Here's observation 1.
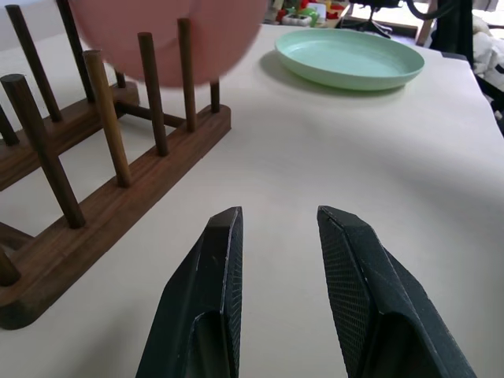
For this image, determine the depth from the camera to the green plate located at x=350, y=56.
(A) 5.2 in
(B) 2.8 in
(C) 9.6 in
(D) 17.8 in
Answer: D
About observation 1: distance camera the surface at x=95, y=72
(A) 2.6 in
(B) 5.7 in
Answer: B
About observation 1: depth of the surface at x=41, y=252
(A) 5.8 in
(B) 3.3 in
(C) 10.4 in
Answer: A
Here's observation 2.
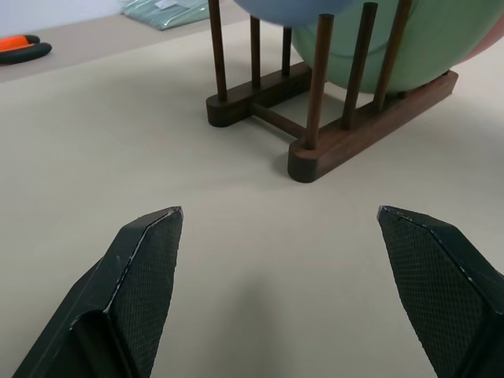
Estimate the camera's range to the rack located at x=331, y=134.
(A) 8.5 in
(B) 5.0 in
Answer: A
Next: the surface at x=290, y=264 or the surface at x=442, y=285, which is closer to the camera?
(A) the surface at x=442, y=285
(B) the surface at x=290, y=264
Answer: A
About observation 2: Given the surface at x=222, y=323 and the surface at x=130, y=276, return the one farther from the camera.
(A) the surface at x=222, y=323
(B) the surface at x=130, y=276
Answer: A
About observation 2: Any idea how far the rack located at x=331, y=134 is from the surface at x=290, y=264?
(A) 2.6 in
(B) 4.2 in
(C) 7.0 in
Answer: B
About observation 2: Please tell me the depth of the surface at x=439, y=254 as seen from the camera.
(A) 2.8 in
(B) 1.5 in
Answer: A
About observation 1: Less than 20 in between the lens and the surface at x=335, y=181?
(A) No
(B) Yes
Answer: B
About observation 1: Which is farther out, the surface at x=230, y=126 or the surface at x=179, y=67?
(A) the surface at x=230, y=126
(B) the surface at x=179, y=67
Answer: A
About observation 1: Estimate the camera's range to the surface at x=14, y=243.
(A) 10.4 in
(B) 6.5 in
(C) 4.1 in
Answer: B
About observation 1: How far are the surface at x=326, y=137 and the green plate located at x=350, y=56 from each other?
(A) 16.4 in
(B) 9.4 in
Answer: B
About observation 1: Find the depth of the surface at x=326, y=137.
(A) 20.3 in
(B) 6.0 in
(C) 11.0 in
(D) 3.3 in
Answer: C
